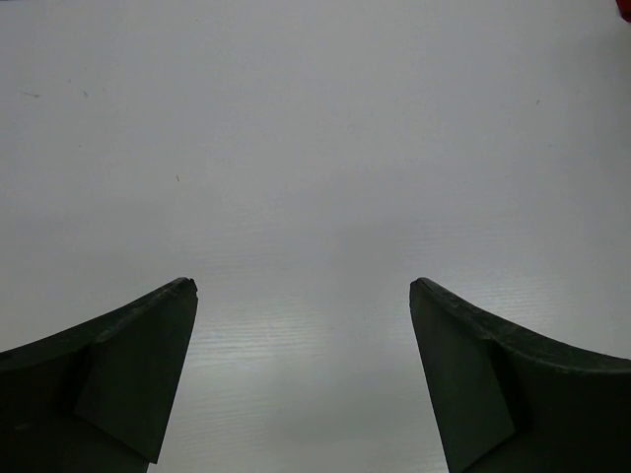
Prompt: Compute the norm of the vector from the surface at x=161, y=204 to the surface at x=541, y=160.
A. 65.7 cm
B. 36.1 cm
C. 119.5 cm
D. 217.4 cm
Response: B

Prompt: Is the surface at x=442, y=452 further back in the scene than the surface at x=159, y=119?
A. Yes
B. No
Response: B

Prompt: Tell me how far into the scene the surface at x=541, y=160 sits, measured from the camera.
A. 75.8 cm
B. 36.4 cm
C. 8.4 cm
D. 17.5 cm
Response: B

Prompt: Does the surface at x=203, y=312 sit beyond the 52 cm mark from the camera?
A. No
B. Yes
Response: A

